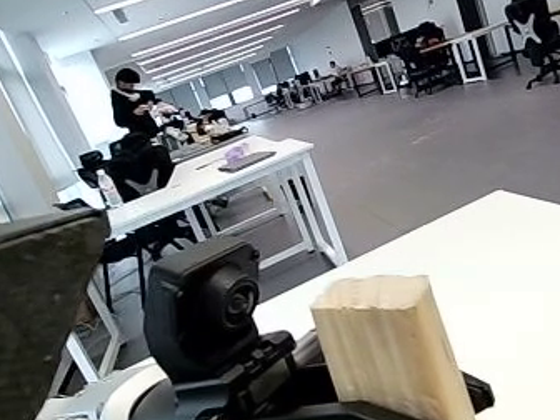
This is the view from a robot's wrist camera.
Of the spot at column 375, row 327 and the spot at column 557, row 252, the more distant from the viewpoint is the spot at column 557, row 252.
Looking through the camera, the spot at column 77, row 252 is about 90 mm away.
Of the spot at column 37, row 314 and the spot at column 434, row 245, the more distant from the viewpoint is the spot at column 434, row 245.
